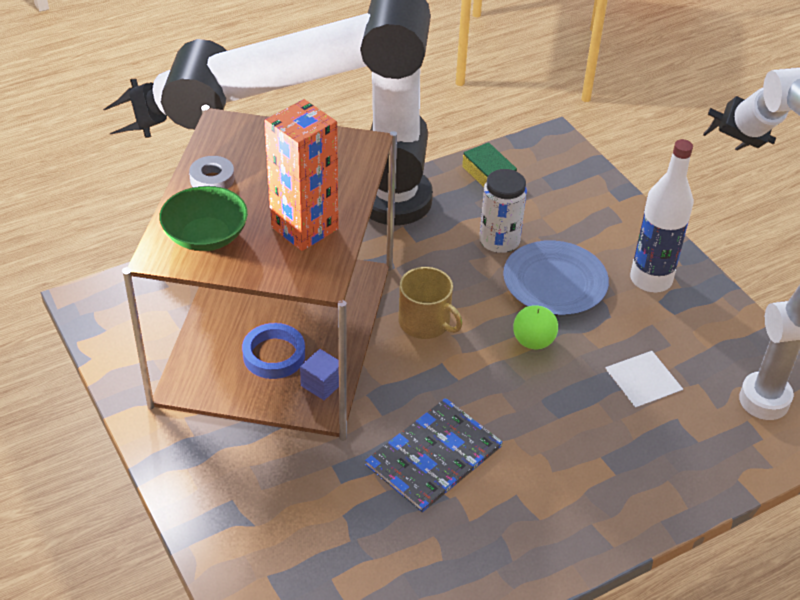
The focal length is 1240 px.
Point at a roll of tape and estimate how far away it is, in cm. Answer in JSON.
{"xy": [212, 167], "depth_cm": 191.3}
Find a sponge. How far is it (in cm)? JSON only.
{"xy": [484, 162], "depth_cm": 237.5}
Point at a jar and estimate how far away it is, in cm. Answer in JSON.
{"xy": [503, 210], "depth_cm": 217.4}
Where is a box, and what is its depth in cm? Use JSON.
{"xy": [302, 173], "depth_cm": 170.2}
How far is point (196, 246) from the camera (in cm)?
175.1
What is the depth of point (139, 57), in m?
3.79
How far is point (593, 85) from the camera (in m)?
3.75
